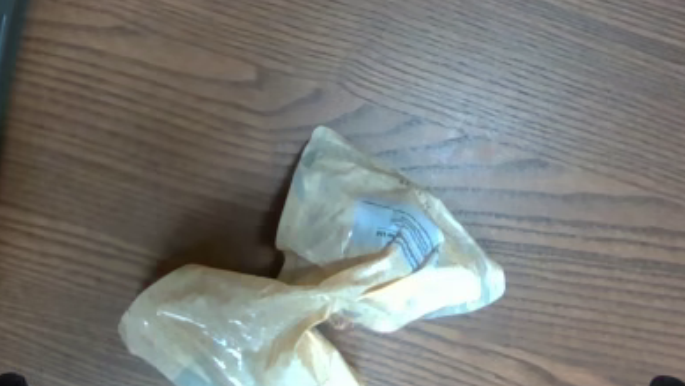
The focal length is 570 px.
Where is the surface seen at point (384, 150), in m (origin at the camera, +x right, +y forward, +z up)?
(0.025, 0.351, 0.026)

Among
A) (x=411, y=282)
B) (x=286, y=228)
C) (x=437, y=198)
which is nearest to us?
(x=411, y=282)

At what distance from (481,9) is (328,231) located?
0.543 feet

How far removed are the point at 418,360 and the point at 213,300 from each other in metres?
0.144

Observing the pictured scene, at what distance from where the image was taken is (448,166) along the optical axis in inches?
13.98

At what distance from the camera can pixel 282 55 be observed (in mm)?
343

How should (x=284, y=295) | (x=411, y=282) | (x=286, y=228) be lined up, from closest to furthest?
(x=284, y=295)
(x=411, y=282)
(x=286, y=228)

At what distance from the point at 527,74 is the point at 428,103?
6.4 cm

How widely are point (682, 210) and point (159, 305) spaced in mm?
325

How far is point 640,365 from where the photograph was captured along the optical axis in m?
0.374

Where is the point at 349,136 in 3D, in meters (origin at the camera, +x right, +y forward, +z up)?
(0.004, 0.349, 0.034)

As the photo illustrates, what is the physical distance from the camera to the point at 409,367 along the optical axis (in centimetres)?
36.2

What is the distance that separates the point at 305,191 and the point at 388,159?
0.059 meters

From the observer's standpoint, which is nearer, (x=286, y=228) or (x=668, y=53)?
(x=286, y=228)

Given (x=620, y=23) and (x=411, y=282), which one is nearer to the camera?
(x=411, y=282)

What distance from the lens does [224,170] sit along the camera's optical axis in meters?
0.344

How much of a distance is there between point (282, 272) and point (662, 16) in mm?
282

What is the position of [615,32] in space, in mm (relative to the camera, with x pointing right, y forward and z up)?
(168, 358, 99)

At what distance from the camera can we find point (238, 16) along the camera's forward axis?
0.340 metres

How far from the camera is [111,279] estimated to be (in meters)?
0.343

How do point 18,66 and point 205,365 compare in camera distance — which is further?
point 18,66

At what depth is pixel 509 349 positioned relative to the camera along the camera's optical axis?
14.42 inches

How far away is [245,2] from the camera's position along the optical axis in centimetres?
33.9
